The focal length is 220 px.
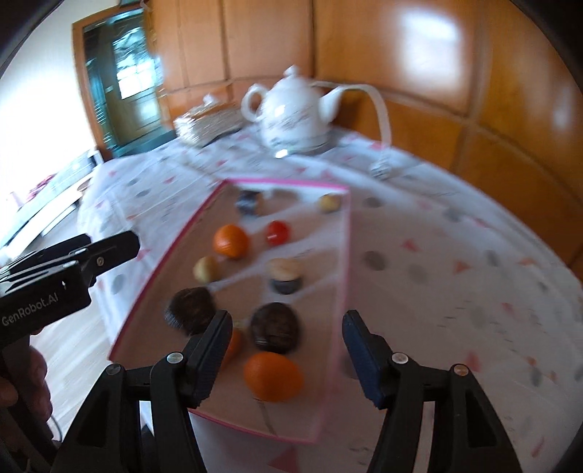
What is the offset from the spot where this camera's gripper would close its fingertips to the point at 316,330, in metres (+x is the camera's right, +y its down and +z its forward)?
(0.026, 0.031, 0.062)

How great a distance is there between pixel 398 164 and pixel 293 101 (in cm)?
25.2

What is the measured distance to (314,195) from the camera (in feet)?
1.030

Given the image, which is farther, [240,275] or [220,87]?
[220,87]

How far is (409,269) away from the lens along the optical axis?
0.237 m

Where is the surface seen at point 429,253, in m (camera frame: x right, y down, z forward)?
(0.188, -0.001, 0.252)

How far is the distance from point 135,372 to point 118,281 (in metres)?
0.244

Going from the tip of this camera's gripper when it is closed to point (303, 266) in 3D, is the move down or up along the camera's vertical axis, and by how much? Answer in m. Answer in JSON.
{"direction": "up", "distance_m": 0.023}

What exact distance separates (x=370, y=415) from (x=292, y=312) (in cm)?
11.3

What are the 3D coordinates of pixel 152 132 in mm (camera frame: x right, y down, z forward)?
(-2412, -2204, 3062)

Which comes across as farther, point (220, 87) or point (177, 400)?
point (220, 87)

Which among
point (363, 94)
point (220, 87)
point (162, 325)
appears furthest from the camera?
point (220, 87)

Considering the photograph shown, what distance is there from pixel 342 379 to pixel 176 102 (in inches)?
55.24

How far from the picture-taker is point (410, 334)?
0.607ft

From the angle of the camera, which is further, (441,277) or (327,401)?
(441,277)

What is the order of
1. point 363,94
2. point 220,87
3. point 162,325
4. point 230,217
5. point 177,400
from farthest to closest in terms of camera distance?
1. point 220,87
2. point 363,94
3. point 230,217
4. point 162,325
5. point 177,400

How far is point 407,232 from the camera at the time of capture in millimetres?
276

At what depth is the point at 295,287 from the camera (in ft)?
0.697

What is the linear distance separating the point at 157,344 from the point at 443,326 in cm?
29.4

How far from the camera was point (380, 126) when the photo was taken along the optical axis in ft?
1.351

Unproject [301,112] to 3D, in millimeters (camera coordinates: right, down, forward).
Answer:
(29, -277, 373)

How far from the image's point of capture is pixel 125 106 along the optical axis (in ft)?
7.981

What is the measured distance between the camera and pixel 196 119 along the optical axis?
1.595 feet

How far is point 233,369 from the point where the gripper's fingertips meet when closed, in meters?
0.086

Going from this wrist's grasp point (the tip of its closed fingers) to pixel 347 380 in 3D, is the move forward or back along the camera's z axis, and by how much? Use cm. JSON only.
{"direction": "forward", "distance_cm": 3.2}

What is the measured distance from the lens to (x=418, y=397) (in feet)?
0.165

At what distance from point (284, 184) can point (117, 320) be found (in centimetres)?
29.2
